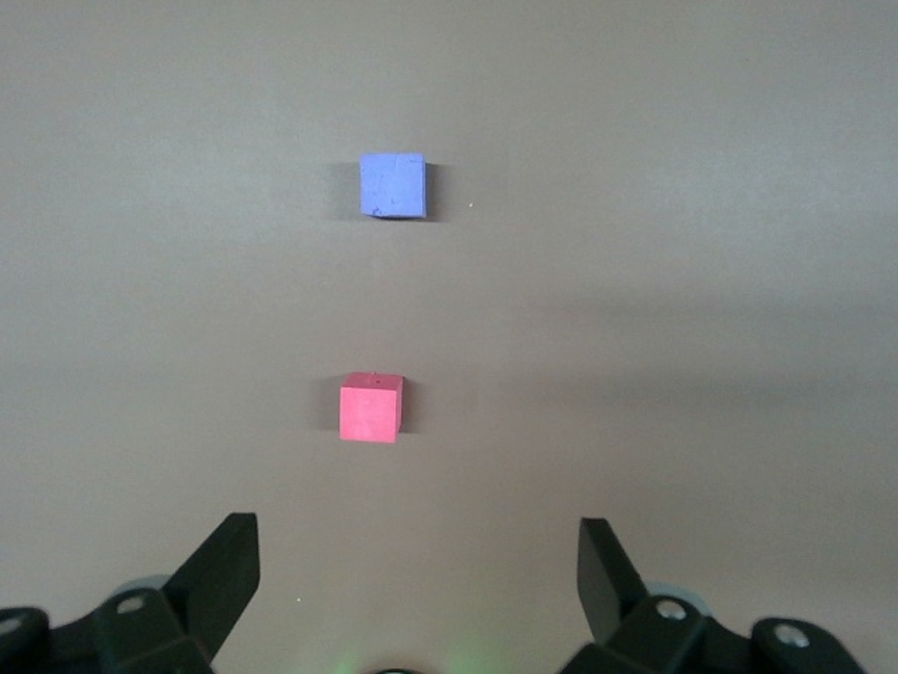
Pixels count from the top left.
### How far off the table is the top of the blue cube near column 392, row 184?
About 5.8 cm

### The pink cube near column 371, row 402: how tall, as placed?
About 5.9 cm

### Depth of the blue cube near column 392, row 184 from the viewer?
About 53.1 cm

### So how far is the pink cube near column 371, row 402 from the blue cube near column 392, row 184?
About 22.3 cm

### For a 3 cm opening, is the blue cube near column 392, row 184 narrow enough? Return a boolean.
False

